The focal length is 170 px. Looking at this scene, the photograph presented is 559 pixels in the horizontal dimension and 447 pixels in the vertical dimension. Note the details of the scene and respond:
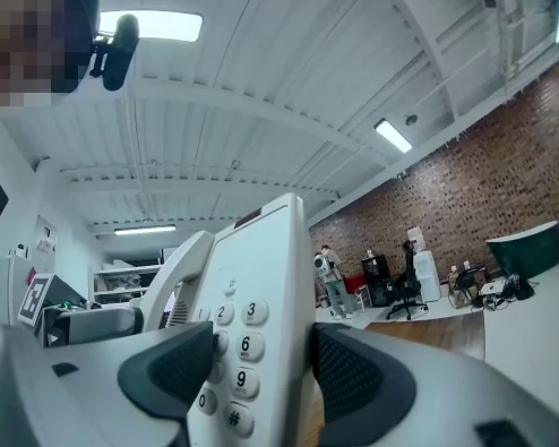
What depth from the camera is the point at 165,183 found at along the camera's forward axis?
2130 millimetres

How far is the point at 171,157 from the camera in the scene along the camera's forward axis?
72.77 inches

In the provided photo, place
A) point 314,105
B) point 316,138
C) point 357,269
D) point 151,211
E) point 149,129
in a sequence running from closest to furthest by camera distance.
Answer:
point 149,129
point 314,105
point 316,138
point 151,211
point 357,269

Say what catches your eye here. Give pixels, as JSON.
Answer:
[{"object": "keypad", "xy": [234, 346]}]

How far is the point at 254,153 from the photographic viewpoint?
226.4 cm

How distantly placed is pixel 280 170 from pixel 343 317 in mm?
2889

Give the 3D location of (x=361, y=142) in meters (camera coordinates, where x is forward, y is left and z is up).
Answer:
(2.562, -1.336, 1.323)

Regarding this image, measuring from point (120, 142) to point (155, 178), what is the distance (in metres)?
0.766

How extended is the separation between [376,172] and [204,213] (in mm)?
3873

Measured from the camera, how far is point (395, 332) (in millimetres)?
588

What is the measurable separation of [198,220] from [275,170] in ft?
7.147

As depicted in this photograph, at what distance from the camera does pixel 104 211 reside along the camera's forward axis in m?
2.195

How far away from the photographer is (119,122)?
45.30 inches

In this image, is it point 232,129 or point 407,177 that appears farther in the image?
point 407,177

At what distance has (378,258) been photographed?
3090 mm

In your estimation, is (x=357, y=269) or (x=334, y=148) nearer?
(x=334, y=148)

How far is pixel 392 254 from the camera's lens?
3.094 m

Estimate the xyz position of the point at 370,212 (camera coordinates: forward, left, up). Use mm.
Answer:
(3512, -1958, 261)
